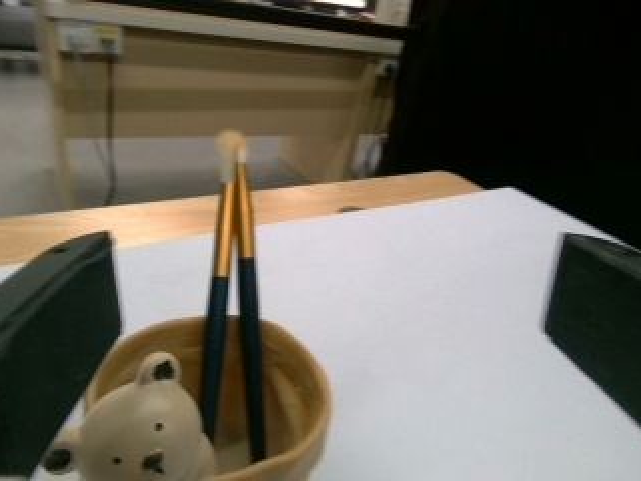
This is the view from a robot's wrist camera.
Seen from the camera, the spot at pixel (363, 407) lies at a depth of 23.6 centimetres.
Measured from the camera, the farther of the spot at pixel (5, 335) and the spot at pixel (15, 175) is the spot at pixel (15, 175).
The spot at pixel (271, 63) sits 158.0 centimetres from the camera.
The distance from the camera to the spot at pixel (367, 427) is 22.6 centimetres.
